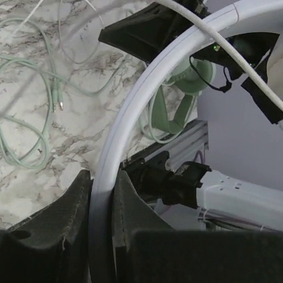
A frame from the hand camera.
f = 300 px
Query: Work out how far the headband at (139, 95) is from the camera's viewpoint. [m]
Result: 0.12 m
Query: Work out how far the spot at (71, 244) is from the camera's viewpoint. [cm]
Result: 7 cm
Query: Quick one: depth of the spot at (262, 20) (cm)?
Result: 13 cm
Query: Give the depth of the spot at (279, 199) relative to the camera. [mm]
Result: 515 mm
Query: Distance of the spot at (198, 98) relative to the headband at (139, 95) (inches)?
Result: 31 in
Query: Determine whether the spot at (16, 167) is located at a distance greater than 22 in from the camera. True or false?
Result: False
